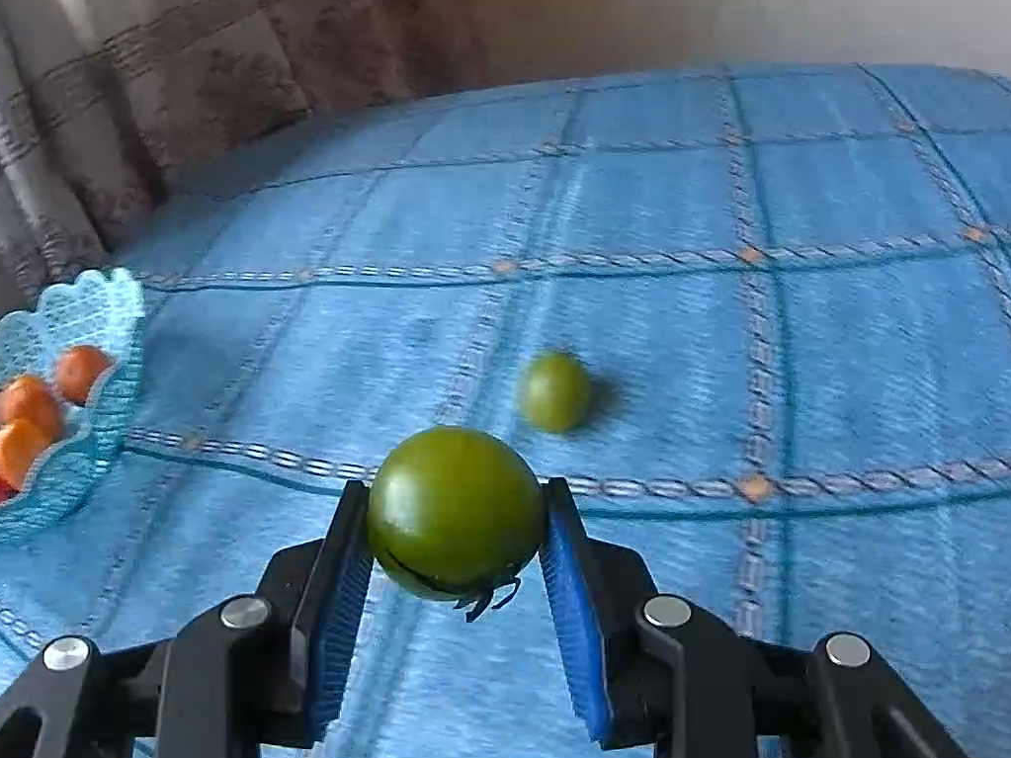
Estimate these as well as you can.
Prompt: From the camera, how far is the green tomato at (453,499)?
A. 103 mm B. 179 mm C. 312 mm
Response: A. 103 mm

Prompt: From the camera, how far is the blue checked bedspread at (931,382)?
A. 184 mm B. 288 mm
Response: A. 184 mm

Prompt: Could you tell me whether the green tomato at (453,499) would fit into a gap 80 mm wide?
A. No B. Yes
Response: B. Yes

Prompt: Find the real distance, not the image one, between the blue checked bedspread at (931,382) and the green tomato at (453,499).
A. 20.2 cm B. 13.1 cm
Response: A. 20.2 cm

